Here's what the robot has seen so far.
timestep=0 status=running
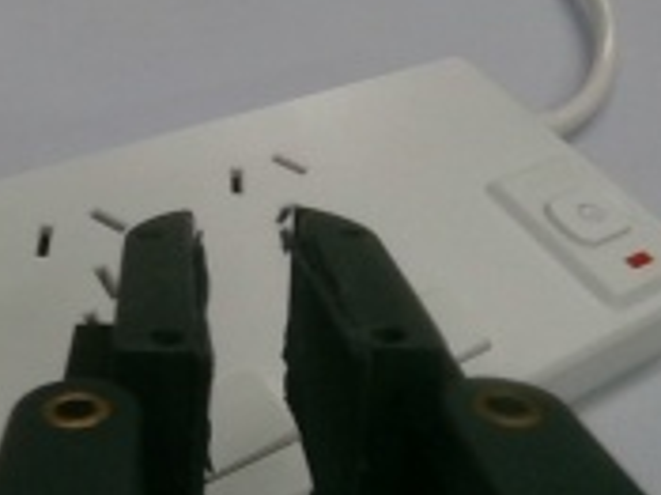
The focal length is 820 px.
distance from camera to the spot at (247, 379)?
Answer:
14.2 cm
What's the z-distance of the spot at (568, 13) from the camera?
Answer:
30.8 cm
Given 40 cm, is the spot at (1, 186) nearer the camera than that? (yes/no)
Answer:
Yes
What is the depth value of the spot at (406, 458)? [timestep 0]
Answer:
8.0 cm
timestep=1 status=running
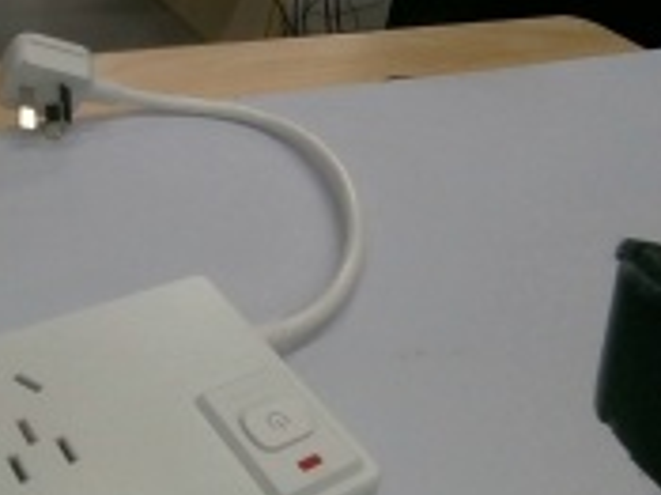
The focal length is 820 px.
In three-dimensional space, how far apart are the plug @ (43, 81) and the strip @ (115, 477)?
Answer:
19.7 cm
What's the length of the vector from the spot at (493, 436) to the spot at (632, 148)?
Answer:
25.1 cm
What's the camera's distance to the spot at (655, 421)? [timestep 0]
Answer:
19.4 cm
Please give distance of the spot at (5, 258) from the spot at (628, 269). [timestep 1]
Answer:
22.7 cm
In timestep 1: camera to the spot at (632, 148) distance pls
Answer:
47.3 cm
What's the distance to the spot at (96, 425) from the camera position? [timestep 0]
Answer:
6.7 cm
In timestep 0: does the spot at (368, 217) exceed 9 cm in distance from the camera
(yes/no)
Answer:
Yes
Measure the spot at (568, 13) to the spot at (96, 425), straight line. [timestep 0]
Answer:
27.9 cm
